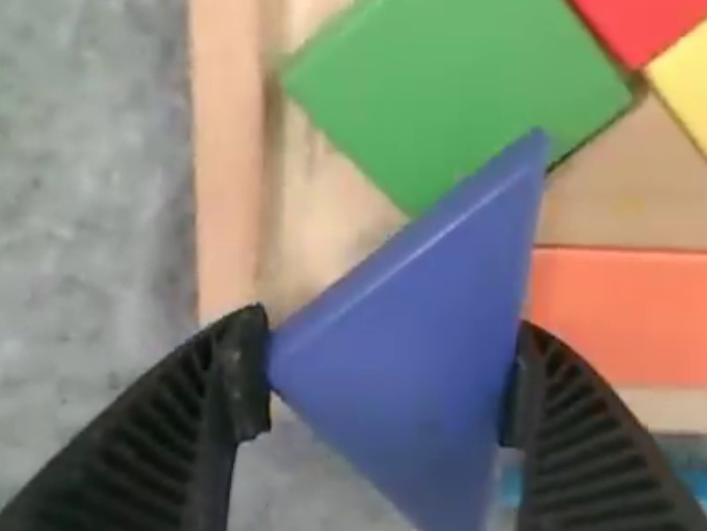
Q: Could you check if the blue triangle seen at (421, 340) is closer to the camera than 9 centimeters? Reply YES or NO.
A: NO
